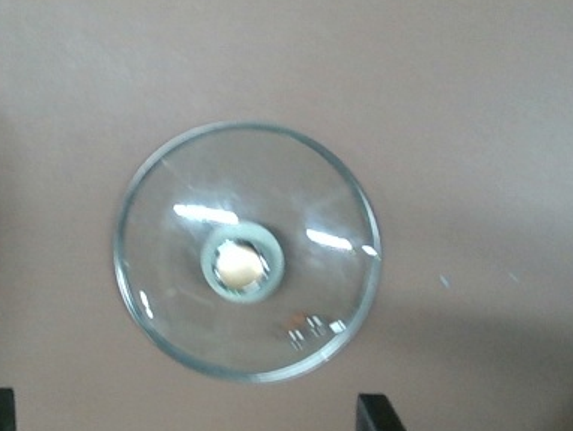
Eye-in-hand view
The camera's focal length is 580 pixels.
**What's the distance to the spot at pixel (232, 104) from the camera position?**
52.0 centimetres

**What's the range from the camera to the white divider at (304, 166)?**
white divider not visible

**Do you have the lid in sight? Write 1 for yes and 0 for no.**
1

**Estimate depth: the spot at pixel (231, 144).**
52.4 centimetres

